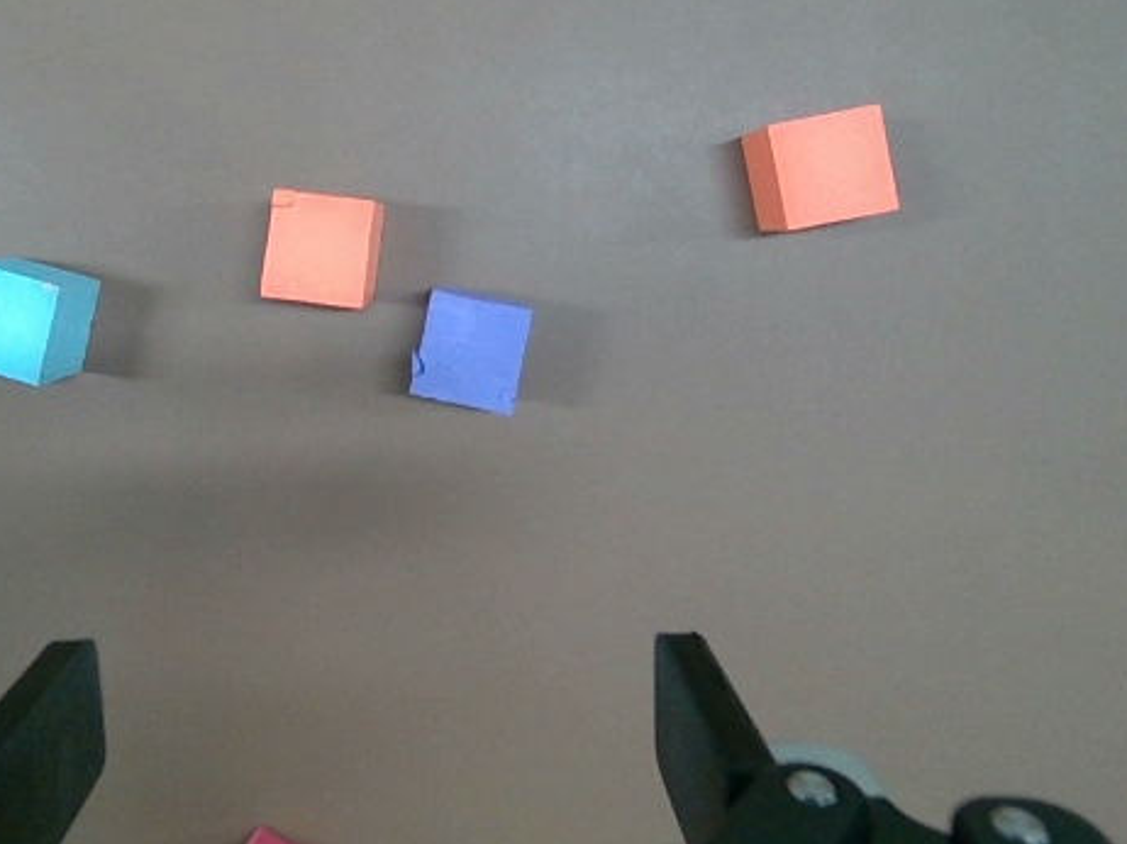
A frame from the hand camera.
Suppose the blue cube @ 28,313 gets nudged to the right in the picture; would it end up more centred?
yes
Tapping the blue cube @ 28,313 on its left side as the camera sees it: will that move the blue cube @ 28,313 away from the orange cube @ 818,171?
no
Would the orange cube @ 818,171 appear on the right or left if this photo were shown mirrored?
left
